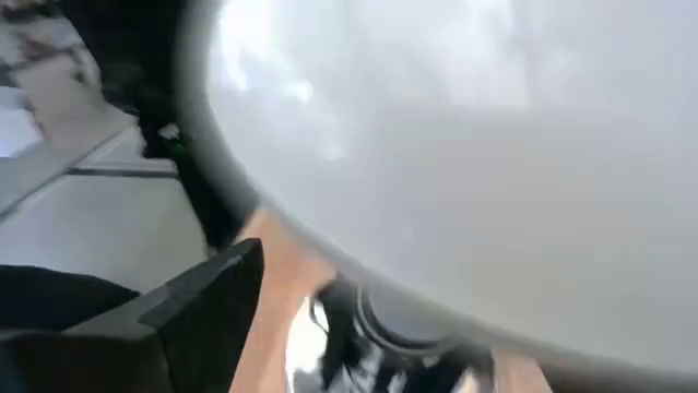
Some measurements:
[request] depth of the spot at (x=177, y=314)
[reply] Approx. 6.4 centimeters.
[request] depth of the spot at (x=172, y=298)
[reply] Approx. 6.8 centimeters.
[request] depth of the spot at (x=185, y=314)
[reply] Approx. 6.6 centimeters.
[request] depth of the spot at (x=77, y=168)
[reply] Approx. 220.5 centimeters.
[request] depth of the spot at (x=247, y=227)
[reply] Approx. 48.2 centimeters.
